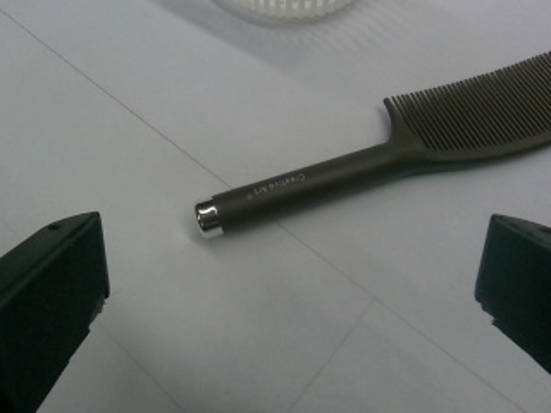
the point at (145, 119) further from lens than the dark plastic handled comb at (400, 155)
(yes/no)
Yes
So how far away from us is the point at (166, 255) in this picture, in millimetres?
I'd say 185 mm.
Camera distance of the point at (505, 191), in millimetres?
The depth is 191 mm.
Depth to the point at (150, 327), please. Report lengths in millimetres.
The depth is 173 mm.
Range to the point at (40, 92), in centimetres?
22.4 cm from the camera.
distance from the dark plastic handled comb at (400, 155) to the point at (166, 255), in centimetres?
About 12.6 cm, straight-line.
